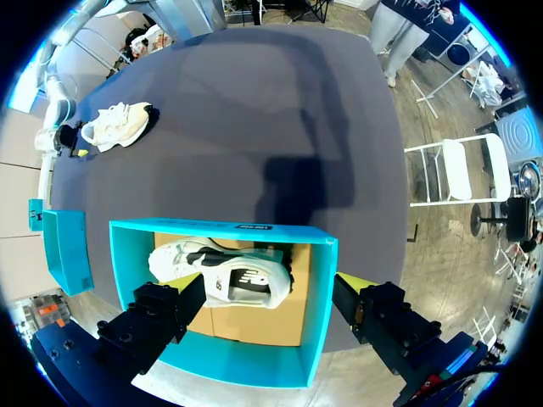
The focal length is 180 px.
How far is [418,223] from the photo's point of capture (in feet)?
3.453

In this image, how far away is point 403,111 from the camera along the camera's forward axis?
107.1cm

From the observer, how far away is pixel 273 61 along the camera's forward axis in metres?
0.356

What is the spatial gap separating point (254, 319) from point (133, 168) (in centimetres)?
48.7

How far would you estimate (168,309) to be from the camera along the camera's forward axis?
0.060 metres

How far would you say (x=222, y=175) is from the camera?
35.6 centimetres

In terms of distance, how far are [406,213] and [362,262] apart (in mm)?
160

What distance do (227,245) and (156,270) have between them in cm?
15.9

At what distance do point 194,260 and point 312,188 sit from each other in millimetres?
255

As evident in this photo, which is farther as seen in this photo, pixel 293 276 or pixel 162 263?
pixel 293 276

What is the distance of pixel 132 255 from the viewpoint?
0.922ft

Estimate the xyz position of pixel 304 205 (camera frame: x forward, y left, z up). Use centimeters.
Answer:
(34.5, -6.6, 0.3)

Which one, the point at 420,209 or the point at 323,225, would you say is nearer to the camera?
the point at 323,225

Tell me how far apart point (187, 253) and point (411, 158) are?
1.568 meters

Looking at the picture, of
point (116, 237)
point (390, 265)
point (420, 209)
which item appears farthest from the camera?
point (420, 209)

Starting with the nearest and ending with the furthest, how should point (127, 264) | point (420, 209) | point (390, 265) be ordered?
point (127, 264) < point (390, 265) < point (420, 209)

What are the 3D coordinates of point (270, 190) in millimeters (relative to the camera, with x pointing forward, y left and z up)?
(349, 0, 33)

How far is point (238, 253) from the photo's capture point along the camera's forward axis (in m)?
0.310

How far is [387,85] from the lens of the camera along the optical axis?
0.337m

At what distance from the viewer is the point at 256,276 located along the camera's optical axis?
0.986ft

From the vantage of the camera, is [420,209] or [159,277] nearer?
[159,277]

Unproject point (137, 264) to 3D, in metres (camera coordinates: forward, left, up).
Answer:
(0.292, 0.284, -0.123)

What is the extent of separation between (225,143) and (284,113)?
144mm
